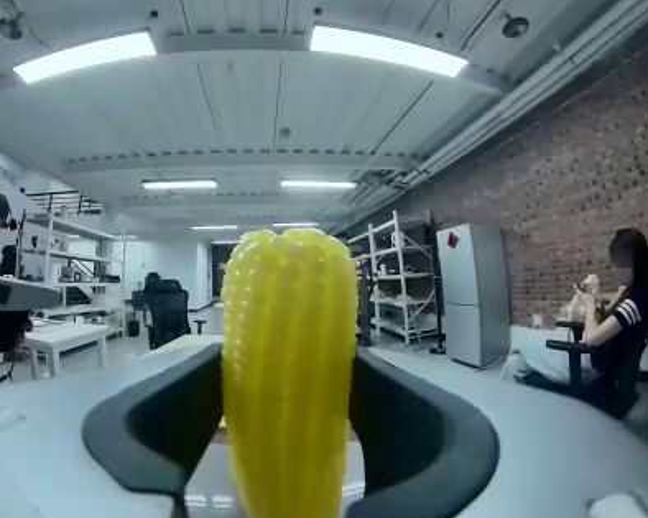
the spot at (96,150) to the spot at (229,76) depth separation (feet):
2
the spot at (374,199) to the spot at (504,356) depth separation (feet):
9
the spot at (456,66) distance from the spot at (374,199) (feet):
12
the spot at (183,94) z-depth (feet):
6
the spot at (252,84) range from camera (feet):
6
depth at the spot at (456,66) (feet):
5
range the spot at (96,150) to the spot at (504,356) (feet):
18
